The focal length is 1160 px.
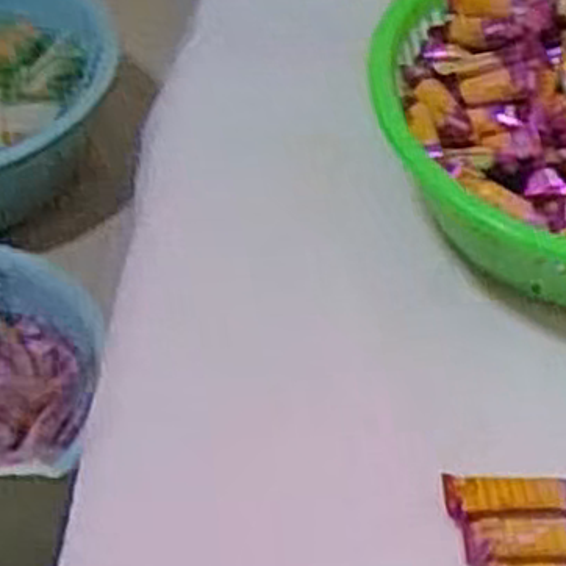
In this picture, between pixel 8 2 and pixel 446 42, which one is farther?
pixel 8 2

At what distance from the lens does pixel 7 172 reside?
4.481ft

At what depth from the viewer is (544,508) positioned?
0.670 meters

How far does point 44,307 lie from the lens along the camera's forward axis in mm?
1281

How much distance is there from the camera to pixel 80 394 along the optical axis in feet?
4.028

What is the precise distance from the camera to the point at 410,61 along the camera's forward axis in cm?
82.7

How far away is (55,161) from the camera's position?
1.378 m

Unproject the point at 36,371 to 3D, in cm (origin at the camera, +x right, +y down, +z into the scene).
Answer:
(-25.4, 9.0, 126.2)

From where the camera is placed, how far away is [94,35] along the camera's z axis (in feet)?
4.993

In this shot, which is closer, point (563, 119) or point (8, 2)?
point (563, 119)

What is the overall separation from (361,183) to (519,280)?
14.1 centimetres

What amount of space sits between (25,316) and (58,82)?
1.169 feet

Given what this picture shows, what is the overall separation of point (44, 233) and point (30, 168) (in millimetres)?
86

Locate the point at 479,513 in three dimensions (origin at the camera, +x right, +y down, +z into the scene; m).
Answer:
(0.112, 0.132, 0.669)

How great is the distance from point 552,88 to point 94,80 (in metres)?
0.823

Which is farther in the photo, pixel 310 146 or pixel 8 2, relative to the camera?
pixel 8 2

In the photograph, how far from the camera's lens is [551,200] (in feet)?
2.453

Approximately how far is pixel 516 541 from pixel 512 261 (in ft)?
0.612

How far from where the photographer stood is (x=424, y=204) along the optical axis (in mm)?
796

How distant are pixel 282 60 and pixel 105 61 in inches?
27.24

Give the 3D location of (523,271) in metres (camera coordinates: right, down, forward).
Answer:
(0.158, -0.007, 0.755)
